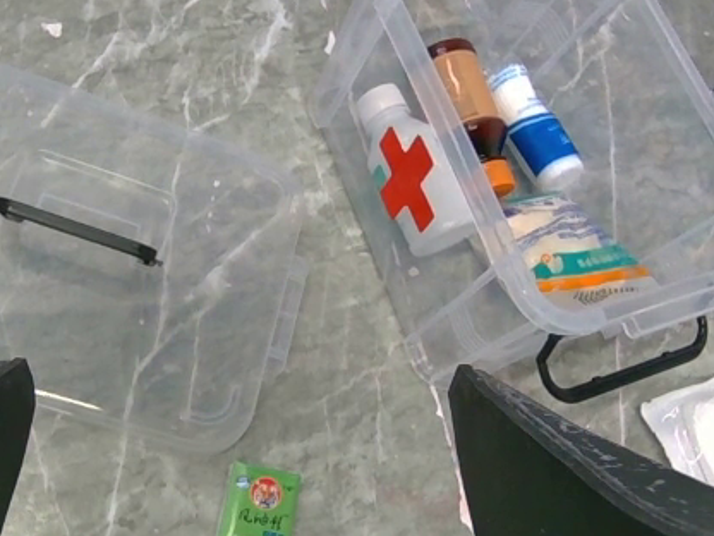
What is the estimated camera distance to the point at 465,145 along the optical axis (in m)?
0.342

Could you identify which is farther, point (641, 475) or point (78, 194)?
point (78, 194)

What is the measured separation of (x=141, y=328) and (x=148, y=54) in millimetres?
176

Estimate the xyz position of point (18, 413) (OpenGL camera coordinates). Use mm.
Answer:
(-66, -28, -136)

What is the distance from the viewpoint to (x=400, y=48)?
356mm

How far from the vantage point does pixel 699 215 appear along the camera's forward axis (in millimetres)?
428

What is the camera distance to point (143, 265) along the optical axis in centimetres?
38.9

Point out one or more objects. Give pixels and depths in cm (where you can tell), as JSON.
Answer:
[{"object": "green sachet", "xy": [256, 526], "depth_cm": 34.0}, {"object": "flat packet", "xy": [563, 263], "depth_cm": 41.9}, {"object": "brown bottle", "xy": [462, 85]}, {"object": "blue-labelled bottle", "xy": [536, 134], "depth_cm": 48.3}, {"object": "white bottle", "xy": [411, 169], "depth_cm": 39.4}, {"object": "medicine kit", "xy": [661, 100], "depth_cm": 43.2}]

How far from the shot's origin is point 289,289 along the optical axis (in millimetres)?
416

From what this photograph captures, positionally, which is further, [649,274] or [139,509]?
[649,274]

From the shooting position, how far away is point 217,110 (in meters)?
0.446

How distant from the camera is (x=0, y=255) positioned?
0.363 m

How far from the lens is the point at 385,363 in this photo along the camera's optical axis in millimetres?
419

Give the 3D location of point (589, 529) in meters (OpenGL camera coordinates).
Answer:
(0.027, -0.031, -0.089)

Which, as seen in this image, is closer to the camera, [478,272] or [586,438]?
[586,438]

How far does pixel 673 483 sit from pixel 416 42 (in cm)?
29.4

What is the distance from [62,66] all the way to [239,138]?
0.365ft

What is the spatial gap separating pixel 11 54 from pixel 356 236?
0.227 m
